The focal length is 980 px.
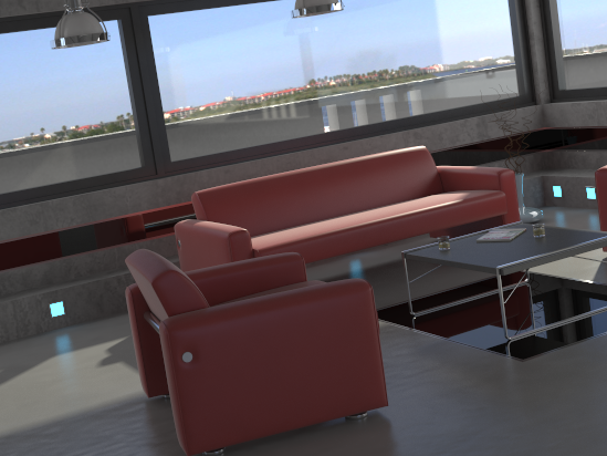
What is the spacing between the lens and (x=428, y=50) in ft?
31.8

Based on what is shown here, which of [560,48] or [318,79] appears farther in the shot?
[560,48]

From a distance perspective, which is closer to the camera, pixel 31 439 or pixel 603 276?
pixel 31 439

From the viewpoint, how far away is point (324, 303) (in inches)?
183

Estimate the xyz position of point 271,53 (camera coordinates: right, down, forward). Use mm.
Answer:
(-292, -1579, 8847)

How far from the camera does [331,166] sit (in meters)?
8.20

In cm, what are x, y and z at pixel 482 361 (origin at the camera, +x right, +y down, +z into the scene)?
(97, 72, 545)

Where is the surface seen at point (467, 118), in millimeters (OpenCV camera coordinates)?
(1615, -1082, 9833)

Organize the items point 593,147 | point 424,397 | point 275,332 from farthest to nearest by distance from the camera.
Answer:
point 593,147, point 424,397, point 275,332

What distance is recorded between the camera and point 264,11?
879cm

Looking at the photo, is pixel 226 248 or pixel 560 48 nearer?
pixel 226 248

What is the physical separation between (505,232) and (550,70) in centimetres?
413

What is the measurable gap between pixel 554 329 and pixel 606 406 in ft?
4.24

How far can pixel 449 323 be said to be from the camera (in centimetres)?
626

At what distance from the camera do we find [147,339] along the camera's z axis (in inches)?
213

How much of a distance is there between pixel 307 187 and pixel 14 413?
325 centimetres

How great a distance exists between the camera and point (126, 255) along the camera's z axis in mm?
8152

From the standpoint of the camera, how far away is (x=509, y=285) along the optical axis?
702 centimetres

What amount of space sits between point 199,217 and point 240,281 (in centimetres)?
220

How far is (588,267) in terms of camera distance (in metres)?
7.21

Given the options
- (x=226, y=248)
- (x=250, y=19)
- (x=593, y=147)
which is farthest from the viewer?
(x=593, y=147)

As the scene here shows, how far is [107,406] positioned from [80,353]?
1312 millimetres

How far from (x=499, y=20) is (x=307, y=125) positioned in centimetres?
248
